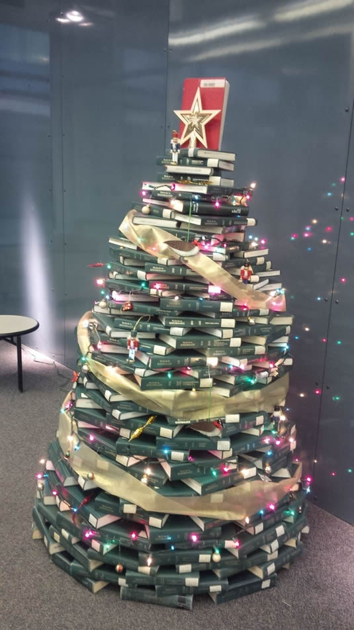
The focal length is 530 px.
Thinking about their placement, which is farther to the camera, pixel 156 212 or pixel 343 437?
pixel 343 437

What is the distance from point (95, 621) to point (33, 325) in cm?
227

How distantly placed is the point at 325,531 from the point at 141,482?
985 millimetres

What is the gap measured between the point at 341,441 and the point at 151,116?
204 cm

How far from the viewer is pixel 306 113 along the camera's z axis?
2.27m

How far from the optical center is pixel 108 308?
205 cm

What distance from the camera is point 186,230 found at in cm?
189

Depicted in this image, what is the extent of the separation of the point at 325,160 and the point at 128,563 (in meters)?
1.77

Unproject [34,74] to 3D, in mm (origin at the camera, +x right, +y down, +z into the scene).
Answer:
(-1033, -1747, 3818)

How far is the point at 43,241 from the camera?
411cm

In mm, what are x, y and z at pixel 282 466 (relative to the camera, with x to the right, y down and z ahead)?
(418, 597, 2076)

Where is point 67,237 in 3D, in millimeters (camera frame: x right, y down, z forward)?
(-797, -567, 3838)

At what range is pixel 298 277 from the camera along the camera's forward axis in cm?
241

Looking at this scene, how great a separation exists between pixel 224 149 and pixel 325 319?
97 centimetres

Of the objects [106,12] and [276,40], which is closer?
[276,40]

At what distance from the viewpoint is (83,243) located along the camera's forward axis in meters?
3.70

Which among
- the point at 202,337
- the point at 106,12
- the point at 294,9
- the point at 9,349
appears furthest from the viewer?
the point at 9,349

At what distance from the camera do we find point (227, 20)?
250 cm

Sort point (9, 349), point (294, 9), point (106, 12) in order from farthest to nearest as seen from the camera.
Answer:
point (9, 349) > point (106, 12) > point (294, 9)

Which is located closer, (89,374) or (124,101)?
(89,374)

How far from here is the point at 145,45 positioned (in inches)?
117

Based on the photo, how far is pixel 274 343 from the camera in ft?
6.70

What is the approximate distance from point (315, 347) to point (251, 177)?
87 cm
